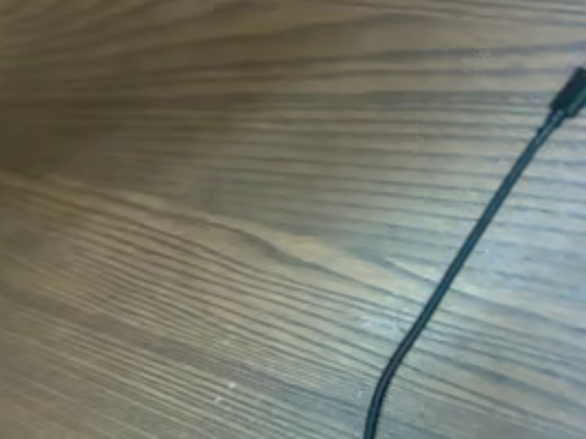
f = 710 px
### What is the depth value of the spot at pixel (256,352)? No need to be exact.
37 cm.

### What's the distance to the spot at pixel (565,372) from the camera position? No need to be exact.
33 cm.

### Tell me how far into the scene the spot at pixel (423,383) sits, measured from the camera. No need to be exact.
35 cm.

### What's the depth of the spot at pixel (259,413) in this frame? No need to be exact.
36 cm.

### How far is the spot at pixel (368,396) from me, looking through this camera? No need to be exact.
35 cm.

### How far away from the viewer does the spot at pixel (436,431) sit? No need to be exact.
34 cm.

